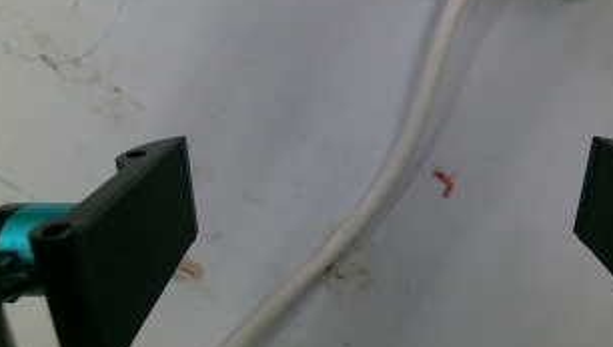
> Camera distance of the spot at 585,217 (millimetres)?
around 101 millimetres
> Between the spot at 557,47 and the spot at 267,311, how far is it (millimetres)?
around 155 millimetres
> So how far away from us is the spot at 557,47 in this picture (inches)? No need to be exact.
around 6 inches
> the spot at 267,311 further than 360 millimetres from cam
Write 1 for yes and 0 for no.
0
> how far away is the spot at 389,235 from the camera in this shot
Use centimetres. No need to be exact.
around 17 centimetres
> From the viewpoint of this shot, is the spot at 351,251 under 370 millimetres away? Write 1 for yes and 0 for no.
1
